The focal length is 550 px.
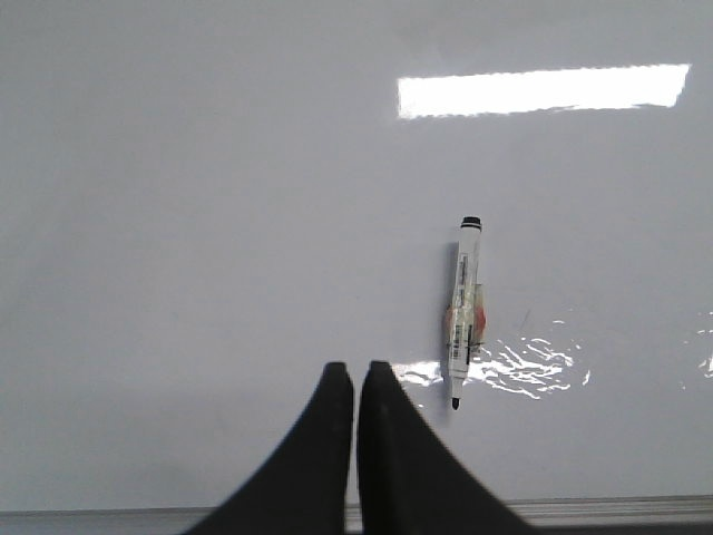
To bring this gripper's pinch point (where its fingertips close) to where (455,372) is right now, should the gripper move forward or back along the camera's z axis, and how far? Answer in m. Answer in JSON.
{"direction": "forward", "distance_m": 0.272}

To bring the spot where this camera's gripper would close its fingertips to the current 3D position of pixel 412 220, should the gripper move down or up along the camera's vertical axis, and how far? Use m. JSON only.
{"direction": "up", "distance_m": 0.053}

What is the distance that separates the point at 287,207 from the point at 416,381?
16.4 cm

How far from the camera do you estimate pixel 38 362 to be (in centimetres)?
39.9

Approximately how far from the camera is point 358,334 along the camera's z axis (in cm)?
40.8

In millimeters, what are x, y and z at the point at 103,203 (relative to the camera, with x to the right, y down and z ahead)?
(-197, -32, 428)

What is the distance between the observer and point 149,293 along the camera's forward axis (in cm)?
41.2

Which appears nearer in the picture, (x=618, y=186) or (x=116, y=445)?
(x=116, y=445)

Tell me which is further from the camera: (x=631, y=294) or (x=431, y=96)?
(x=431, y=96)

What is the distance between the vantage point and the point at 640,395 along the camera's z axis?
402 mm

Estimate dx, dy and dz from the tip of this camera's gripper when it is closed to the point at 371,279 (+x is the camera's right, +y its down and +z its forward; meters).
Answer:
(0.011, -0.007, 0.301)

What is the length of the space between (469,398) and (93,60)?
40.1cm

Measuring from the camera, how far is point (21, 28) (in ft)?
1.511

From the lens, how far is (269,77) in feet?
1.493

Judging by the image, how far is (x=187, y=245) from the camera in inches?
16.59

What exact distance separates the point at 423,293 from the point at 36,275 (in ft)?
0.953

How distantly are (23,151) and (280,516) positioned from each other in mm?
463

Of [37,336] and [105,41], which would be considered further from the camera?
[105,41]

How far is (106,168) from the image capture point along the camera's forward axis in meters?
0.435

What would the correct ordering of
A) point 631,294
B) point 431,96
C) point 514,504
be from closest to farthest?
1. point 514,504
2. point 631,294
3. point 431,96

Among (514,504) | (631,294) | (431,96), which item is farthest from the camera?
(431,96)

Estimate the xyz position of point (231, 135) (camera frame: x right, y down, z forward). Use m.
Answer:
(-0.101, -0.088, 0.443)

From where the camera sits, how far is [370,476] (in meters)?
0.090

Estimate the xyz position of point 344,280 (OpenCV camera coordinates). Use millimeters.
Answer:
(-9, 27, 417)

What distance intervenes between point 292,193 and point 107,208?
14.2cm

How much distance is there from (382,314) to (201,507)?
182 millimetres

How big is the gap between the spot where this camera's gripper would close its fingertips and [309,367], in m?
0.293
